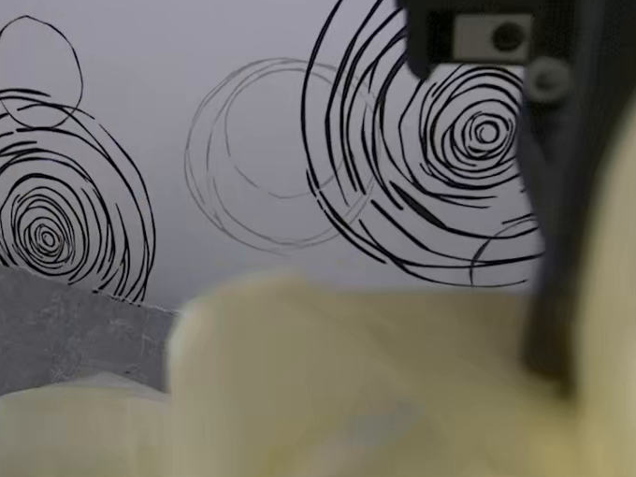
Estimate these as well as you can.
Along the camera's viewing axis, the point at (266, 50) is 68.0 cm out.
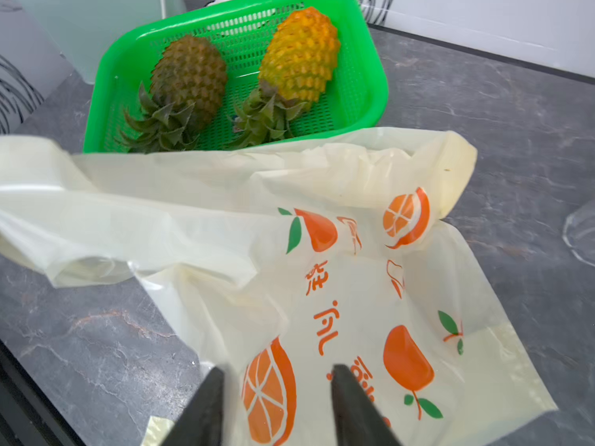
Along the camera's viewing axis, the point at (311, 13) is 35.8 cm out.
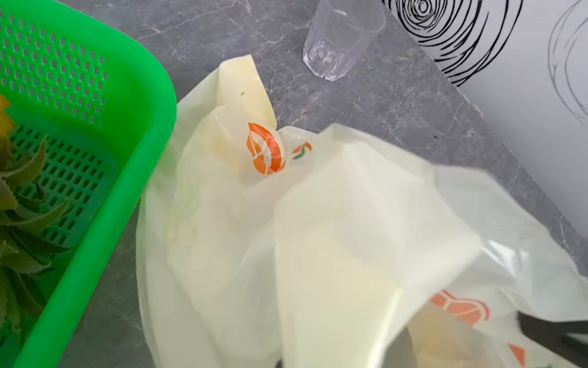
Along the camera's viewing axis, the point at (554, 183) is 60.8 cm out.
